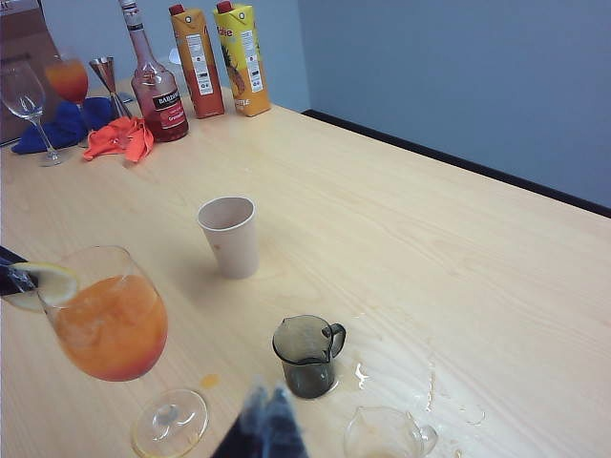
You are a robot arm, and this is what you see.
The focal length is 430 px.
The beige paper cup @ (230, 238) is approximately 6.1 centimetres in width.
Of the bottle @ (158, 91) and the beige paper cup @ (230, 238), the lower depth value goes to the beige paper cup.
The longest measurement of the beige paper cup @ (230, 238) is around 10.8 centimetres.
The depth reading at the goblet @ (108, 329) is 31.0 centimetres.
